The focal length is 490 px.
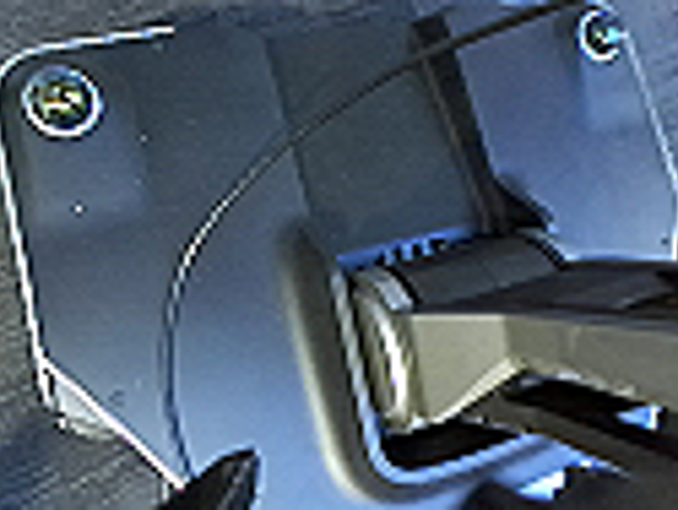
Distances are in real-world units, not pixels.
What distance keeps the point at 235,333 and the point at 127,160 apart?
163 millimetres

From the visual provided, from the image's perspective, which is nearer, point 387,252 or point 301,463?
point 301,463

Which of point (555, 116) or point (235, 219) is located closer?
point (235, 219)

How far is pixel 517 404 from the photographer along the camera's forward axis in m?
0.271

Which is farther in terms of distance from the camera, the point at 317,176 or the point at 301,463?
the point at 317,176

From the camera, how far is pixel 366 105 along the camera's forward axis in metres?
0.485

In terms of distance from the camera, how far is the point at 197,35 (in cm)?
42.0

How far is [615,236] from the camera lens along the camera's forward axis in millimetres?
508

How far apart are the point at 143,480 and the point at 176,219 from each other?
43.2 centimetres

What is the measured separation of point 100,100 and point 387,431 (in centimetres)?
34.8

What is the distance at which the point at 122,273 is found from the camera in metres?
0.366

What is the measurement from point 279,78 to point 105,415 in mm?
328

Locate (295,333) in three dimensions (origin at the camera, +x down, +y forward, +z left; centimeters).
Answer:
(6.4, 38.9, 3.5)

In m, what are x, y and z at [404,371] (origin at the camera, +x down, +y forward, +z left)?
(0.083, 0.344, -0.046)

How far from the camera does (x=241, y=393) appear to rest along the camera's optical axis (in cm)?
37.1

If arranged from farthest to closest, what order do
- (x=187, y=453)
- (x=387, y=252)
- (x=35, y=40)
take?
1. (x=35, y=40)
2. (x=387, y=252)
3. (x=187, y=453)

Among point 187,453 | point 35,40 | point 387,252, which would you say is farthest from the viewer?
point 35,40

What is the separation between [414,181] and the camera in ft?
1.578

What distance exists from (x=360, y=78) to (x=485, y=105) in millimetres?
126

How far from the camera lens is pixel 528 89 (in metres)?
0.507

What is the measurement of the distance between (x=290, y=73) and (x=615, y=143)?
1.146 ft

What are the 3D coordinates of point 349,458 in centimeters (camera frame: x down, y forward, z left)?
(16.2, 38.1, -0.8)

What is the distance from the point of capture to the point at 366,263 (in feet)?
1.465
